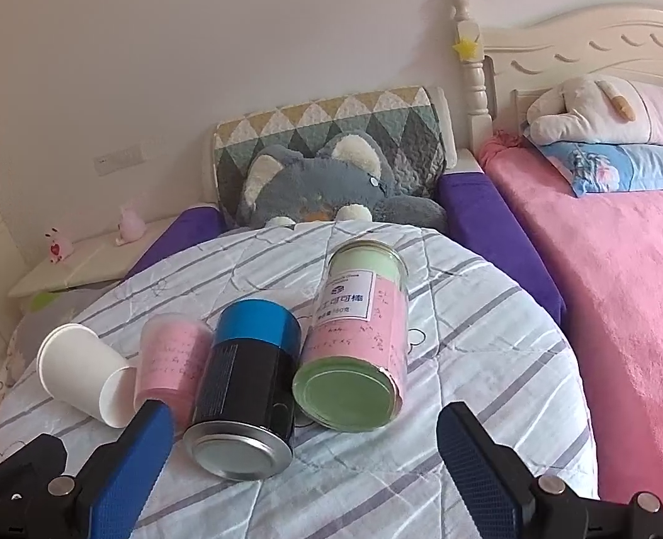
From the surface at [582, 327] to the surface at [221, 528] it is 22.2 inches.
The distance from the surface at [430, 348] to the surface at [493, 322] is 2.3 inches.
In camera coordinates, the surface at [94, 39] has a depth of 42.1 inches.
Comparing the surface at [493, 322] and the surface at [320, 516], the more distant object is the surface at [493, 322].
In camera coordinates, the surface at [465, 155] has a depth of 42.7 inches.
